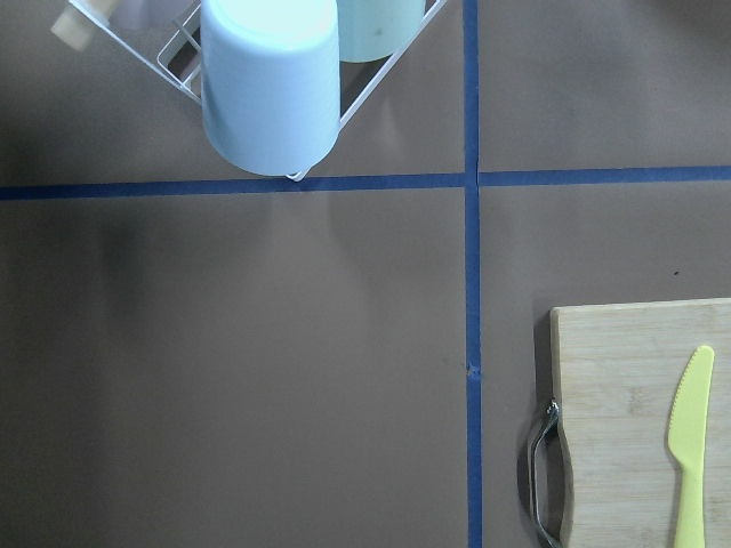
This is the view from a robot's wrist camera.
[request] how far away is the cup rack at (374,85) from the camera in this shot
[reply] 36.2 cm
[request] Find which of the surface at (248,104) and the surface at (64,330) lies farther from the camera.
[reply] The surface at (64,330)
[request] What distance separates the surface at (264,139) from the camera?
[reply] 25.4 cm
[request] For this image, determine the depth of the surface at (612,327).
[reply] 34.3 cm
